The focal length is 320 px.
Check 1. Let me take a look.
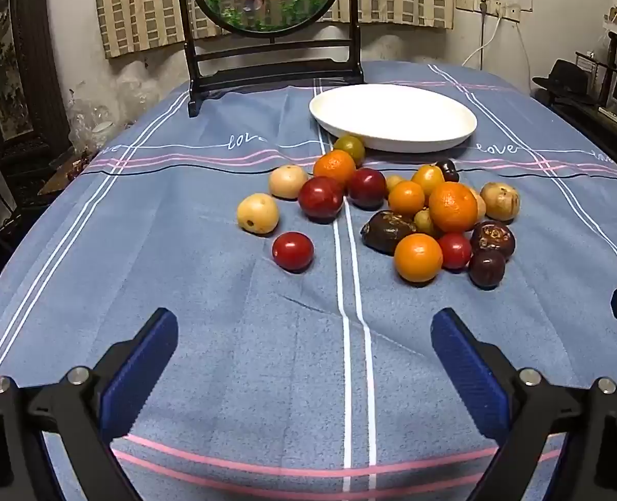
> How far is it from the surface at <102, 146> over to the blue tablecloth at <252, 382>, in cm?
Roughly 125.2 cm.
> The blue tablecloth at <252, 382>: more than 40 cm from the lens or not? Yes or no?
No.
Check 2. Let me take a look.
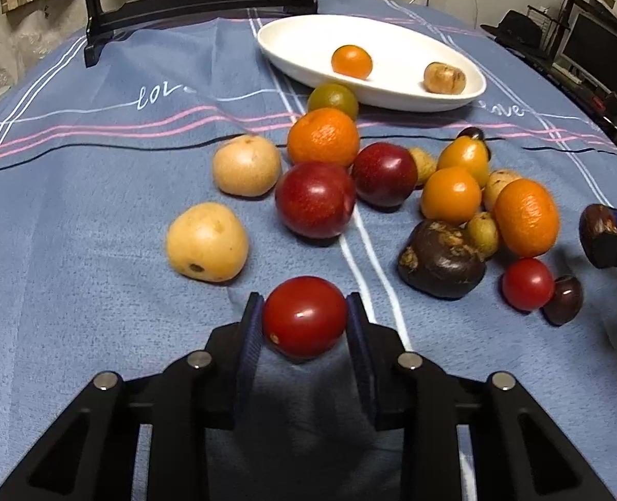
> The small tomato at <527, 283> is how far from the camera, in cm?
Looks like 14.0 cm.
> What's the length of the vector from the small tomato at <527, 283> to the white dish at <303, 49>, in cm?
I'd say 32.9 cm.
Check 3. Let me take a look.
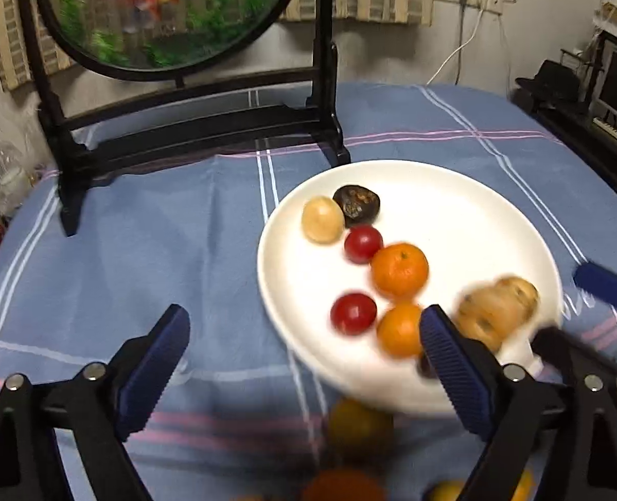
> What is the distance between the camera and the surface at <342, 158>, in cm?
Maybe 34.9 cm.
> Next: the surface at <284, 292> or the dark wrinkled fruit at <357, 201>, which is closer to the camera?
The surface at <284, 292> is in front.
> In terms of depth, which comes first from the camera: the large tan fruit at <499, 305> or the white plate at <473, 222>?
The large tan fruit is the nearer one.
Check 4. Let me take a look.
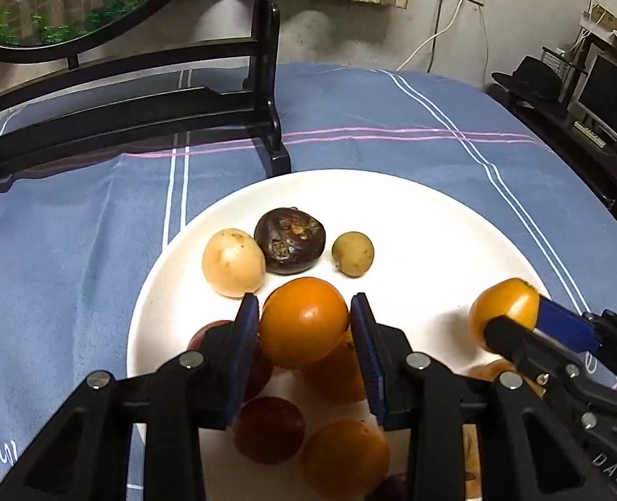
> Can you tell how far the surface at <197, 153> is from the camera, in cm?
The depth is 28.2 cm.
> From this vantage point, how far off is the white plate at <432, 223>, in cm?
Maybe 22.3 cm.
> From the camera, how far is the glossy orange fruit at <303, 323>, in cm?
11.8 cm, roughly.
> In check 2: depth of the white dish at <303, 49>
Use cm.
It's roughly 31.2 cm from the lens.
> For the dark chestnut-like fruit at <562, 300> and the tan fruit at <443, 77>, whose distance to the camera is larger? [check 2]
That would be the tan fruit.
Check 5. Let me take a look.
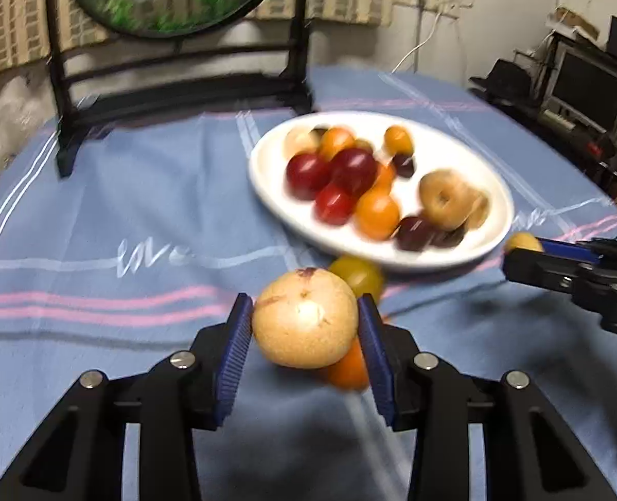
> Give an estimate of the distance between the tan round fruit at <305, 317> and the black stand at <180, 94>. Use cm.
approx 38.7 cm
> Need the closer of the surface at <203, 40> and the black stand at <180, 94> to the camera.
That's the black stand at <180, 94>.
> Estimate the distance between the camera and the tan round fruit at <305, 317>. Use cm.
I'd say 10.6 cm.
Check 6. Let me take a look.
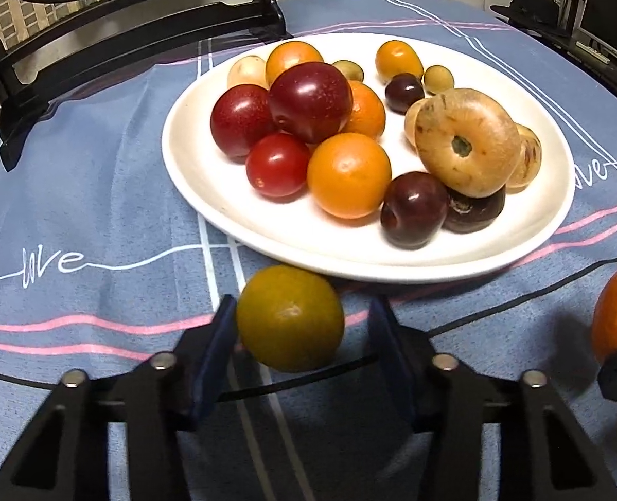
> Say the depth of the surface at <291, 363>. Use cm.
Depth: 10.0 cm.
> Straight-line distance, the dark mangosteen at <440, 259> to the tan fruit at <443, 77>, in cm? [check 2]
Roughly 21.1 cm in a straight line.
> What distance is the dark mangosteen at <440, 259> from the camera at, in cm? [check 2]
Close to 14.4 cm.
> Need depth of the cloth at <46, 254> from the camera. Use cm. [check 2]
13.9 cm from the camera.
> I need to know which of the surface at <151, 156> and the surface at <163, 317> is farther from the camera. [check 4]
The farther one is the surface at <151, 156>.
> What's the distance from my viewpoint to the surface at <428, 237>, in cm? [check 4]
Roughly 22.2 cm from the viewpoint.
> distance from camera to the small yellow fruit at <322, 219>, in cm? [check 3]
Somewhere near 25.8 cm.
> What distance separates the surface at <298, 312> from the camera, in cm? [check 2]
10.8 cm.
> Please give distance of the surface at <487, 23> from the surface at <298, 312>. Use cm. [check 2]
Roughly 160.2 cm.
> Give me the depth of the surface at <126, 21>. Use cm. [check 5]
It's about 26.2 cm away.
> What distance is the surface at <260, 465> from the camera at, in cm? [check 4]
Somewhere near 12.4 cm.
